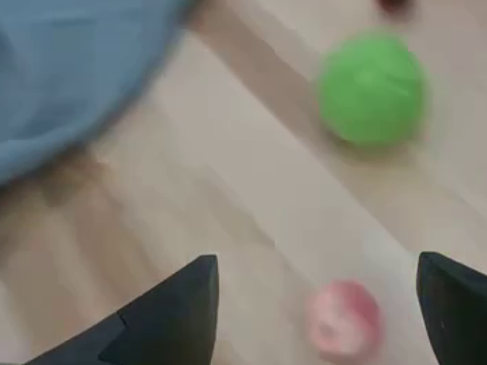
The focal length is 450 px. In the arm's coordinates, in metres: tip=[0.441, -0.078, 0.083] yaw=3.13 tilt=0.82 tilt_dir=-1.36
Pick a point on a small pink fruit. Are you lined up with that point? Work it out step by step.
Small pink fruit: at (344, 328)
Where the gripper would land if lowered vertically: (349, 319)
Offset right in the picture ≈ -0.002 m
Offset up in the picture ≈ -0.004 m
Picture right, in the arm's axes = (cos(yaw), sin(yaw)) = (cos(3.13), sin(3.13)) = (-1.000, 0.012)
Picture up, in the arm's axes = (-sin(yaw), cos(yaw)) = (-0.012, -1.000)
Move = offset right × picture right + offset up × picture up = -0.002 × (-1.000, 0.012) + (-0.004) × (-0.012, -1.000) = (0.002, 0.004) m
Goal = tip + move = (0.441, -0.078) + (0.002, 0.004) = (0.443, -0.074) m
Length of the move = √(0.002² + 0.004²) = 0.004 m
Lined up (within 0.02 m)? 0.004 < 0.02, so yes
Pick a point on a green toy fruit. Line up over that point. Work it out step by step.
Green toy fruit: at (372, 83)
Where the gripper would land if lowered vertically: (349, 319)
Offset right in the picture ≈ 0.018 m
Offset up in the picture ≈ 0.094 m
Picture right, in the arm's axes = (cos(yaw), sin(yaw)) = (cos(3.13), sin(3.13)) = (-1.000, 0.012)
Picture up, in the arm's axes = (-sin(yaw), cos(yaw)) = (-0.012, -1.000)
Move = offset right × picture right + offset up × picture up = 0.018 × (-1.000, 0.012) + 0.094 × (-0.012, -1.000) = (-0.019, -0.094) m
Goal = tip + move = (0.441, -0.078) + (-0.019, -0.094) = (0.422, -0.172) m
Length of the move = √((-0.019)² + (-0.094)²) = 0.096 m
Already lined up (within 0.02 m)? 0.096 ≥ 0.02, so no
